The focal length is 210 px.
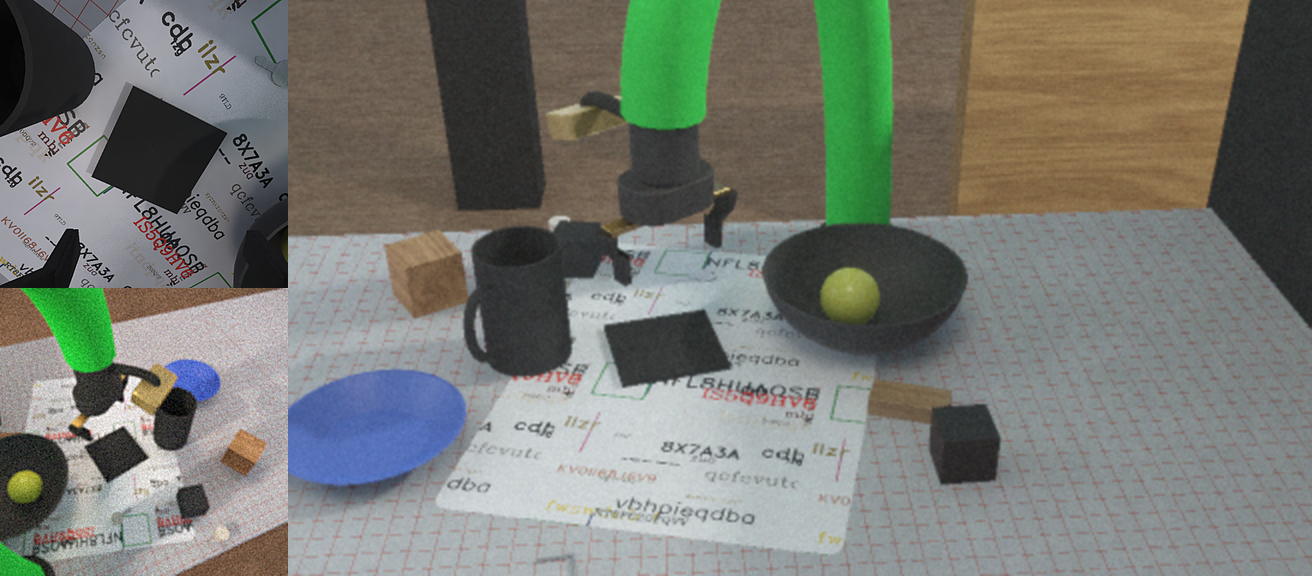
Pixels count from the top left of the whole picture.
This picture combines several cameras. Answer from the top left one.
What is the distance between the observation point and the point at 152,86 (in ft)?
0.636

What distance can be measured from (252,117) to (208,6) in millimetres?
106

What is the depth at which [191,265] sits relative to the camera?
252 mm

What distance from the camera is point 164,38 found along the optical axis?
0.183 metres

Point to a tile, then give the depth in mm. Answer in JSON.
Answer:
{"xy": [157, 151], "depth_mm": 206}

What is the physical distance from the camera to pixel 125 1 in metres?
0.175

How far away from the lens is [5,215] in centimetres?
23.1

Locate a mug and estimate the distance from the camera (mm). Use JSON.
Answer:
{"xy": [1, 69], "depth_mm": 173}

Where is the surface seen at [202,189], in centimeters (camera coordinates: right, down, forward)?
(6.2, 4.8, 22.4)

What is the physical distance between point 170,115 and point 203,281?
0.212 m

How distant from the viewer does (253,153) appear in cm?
21.3

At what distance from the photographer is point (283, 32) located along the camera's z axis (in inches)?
7.19

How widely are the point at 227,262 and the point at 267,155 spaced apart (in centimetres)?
13.7

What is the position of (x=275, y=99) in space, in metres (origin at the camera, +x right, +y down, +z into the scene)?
(0.123, -0.041, 0.199)

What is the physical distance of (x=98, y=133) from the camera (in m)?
0.206

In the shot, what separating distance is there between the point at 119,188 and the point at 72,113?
90 millimetres

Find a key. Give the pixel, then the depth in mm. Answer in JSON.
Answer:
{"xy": [279, 70], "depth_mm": 189}
